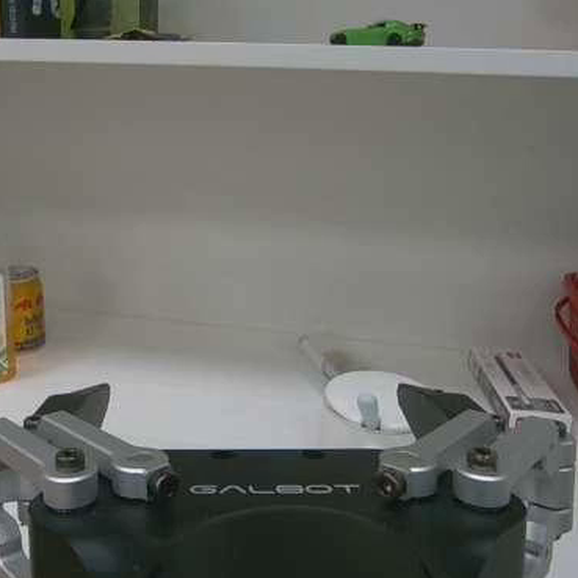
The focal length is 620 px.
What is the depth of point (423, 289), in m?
0.749
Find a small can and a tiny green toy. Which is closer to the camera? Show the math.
Small can: pixel (24, 278), depth ≈ 70.7 cm
Tiny green toy: pixel (386, 33), depth ≈ 51.8 cm
Compare the depths: 51.8 < 70.7
Closer: tiny green toy
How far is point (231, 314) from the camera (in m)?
0.808
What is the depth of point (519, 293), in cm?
72.8
